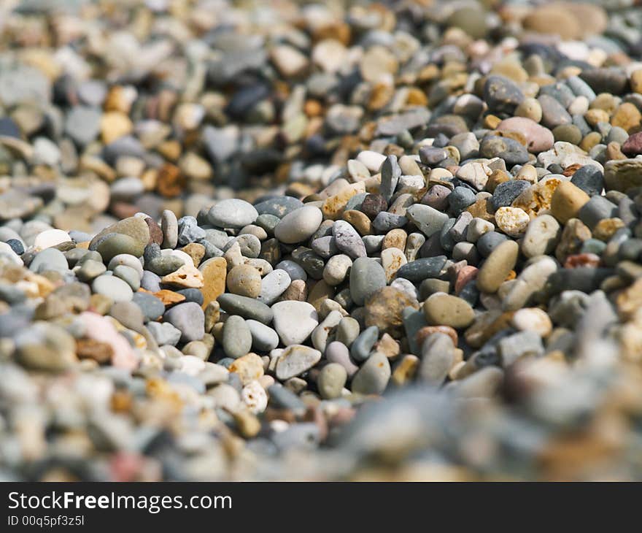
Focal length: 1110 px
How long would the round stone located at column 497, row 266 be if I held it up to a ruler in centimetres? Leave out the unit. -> 2.3
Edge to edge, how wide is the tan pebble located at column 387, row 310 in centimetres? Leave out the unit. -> 2.0
